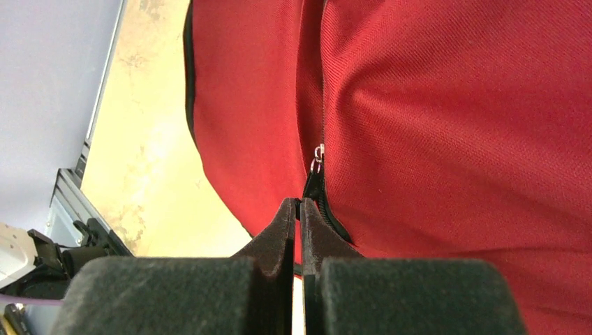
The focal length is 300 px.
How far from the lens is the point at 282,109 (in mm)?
220

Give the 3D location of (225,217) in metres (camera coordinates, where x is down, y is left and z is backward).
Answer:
(0.056, 0.095, -0.380)

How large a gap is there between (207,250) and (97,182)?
1.116ft

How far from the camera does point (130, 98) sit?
0.526 m

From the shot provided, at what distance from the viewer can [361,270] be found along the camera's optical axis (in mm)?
34

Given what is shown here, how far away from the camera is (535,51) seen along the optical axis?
0.408ft

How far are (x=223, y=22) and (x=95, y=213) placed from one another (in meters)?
0.511

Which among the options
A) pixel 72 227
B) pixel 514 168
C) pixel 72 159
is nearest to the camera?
pixel 514 168

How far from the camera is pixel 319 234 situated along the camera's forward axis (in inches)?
3.80

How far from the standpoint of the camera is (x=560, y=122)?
0.407 feet

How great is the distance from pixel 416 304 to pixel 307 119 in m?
0.180

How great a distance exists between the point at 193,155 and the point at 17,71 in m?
0.420

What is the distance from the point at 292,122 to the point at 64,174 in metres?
0.690

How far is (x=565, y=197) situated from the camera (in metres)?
0.128

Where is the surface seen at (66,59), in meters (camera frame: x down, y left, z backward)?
(-0.224, 0.466, -0.593)

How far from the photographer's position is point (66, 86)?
2.013 feet

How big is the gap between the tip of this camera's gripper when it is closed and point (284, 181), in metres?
0.076

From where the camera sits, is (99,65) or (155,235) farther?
(99,65)

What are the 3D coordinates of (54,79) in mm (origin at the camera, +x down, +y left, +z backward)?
(-185, 489, -591)

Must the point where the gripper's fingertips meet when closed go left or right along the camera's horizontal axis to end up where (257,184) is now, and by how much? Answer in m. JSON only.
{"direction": "left", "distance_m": 0.035}

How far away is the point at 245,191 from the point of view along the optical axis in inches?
10.10

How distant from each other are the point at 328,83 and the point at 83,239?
23.90 inches

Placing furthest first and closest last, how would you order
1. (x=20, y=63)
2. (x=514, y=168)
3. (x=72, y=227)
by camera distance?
(x=72, y=227) → (x=20, y=63) → (x=514, y=168)

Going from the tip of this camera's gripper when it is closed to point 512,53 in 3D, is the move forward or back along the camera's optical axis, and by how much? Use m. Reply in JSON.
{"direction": "back", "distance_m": 0.022}

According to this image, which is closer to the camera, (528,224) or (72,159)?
(528,224)

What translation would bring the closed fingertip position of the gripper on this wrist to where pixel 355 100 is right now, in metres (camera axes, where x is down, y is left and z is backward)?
(-0.054, -0.030, -0.012)

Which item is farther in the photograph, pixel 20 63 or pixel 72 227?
pixel 72 227
